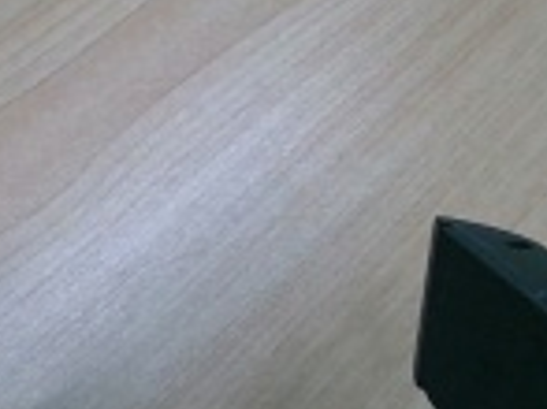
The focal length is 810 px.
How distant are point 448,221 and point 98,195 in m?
0.060

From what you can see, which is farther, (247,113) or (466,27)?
(466,27)

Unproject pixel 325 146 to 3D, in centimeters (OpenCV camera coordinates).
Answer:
(0.8, -1.0, 14.6)

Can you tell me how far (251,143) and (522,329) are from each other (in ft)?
0.233

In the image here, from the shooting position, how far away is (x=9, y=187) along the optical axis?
13.2 centimetres

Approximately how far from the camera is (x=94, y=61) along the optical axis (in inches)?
5.95

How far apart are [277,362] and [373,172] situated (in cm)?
4.1

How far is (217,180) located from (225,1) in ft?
0.148

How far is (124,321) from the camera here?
12.1 cm

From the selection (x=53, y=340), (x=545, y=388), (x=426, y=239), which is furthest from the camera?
(x=426, y=239)

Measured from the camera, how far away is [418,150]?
14.9cm

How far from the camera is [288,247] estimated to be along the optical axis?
0.437 ft

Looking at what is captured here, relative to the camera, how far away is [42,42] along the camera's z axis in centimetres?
15.2

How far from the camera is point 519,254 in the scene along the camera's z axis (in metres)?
0.091

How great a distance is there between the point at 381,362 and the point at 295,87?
0.182ft

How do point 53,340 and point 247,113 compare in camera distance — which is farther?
point 247,113

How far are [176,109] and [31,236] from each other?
3.7 cm

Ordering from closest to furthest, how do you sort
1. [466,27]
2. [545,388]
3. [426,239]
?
[545,388]
[426,239]
[466,27]

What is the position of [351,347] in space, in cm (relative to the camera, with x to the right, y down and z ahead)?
(1.1, 2.1, 12.4)

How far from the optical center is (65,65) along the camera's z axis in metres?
0.150

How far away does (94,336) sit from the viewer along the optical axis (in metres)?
0.119

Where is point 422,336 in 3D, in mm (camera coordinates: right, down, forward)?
(19, 18, 113)
